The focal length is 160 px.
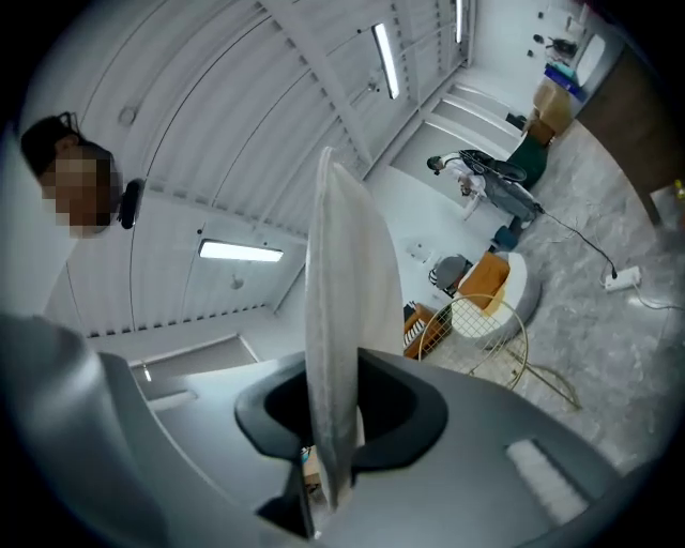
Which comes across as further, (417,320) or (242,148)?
(417,320)

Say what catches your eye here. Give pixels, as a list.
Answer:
- gold wire-frame chair (475, 332)
- cushion (334, 320)

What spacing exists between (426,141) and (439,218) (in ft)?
5.992

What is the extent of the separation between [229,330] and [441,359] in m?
3.529

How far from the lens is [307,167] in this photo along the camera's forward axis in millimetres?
2107

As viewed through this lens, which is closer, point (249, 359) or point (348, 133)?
point (348, 133)

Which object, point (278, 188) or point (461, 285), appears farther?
point (278, 188)

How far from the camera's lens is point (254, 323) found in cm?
309.0

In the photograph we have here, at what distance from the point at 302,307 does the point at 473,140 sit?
5.282 meters

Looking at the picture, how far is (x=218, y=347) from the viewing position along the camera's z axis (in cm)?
236.5

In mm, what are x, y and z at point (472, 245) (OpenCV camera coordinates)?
(2199, -404, 2358)

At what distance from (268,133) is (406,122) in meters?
3.182

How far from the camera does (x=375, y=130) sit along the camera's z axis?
250.3cm

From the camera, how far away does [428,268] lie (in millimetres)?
2510

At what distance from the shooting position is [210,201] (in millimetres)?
1371

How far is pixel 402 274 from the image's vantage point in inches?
110.20

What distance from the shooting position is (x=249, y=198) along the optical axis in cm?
175.5

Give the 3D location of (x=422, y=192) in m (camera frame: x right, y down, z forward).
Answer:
(1.431, -1.429, 2.675)
